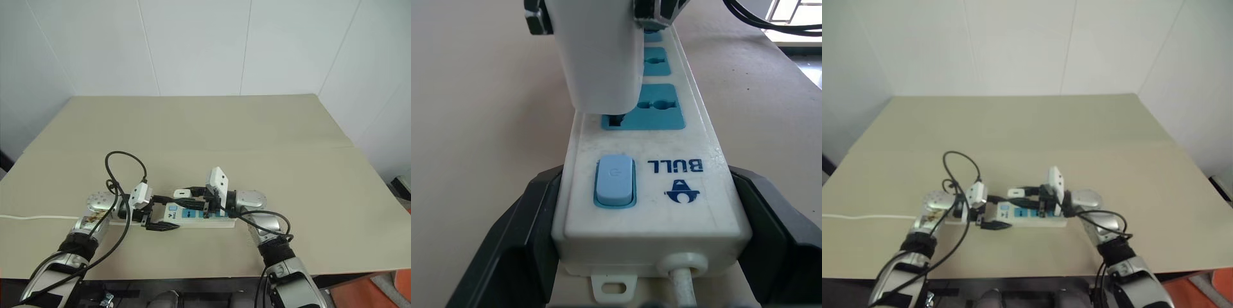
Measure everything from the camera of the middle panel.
Grasp planning: width of the switch at x=615, y=182?

12 mm

What distance separates the switch at x=615, y=182 from the camera?

81 mm

Which is the more faraway one, the socket at x=645, y=108 or the strip at x=648, y=192?

The socket

